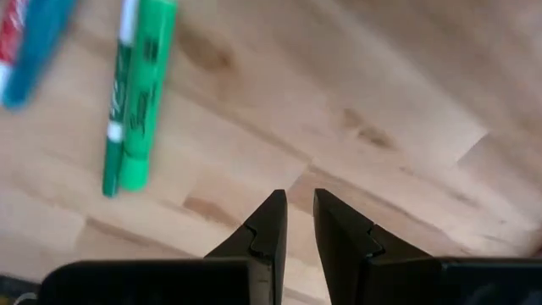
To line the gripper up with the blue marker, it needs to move 13.5 cm to the left.
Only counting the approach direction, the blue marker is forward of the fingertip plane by 6.2 cm.
